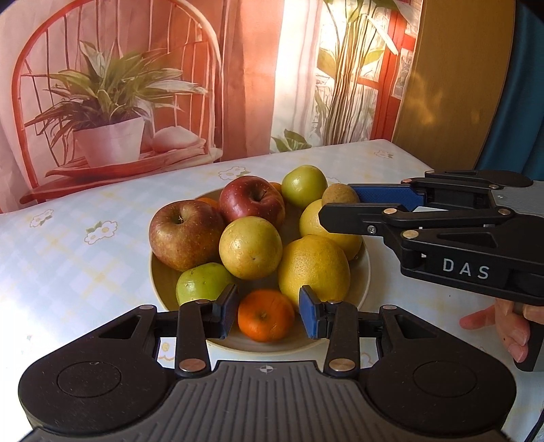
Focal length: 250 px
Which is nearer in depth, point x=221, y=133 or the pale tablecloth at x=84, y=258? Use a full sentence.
Comparing point x=221, y=133 and the pale tablecloth at x=84, y=258, the smaller distance from the camera belongs to the pale tablecloth at x=84, y=258.
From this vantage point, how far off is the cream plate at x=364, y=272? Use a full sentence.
The range from the camera to the cream plate at x=364, y=272 is 208 millimetres.
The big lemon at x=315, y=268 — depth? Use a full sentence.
Measured from the camera, the big lemon at x=315, y=268 is 171 millimetres away.
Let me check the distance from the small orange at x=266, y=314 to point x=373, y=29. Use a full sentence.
The small orange at x=266, y=314 and point x=373, y=29 sit about 612 millimetres from each other.
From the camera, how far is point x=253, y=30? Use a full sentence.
The distance between the lens and point x=253, y=30 is 348 millimetres.
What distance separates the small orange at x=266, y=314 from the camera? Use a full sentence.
The camera depth at the small orange at x=266, y=314 is 161 millimetres.
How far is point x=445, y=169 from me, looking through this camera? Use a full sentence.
The z-distance from the camera to point x=445, y=169 is 638 millimetres.
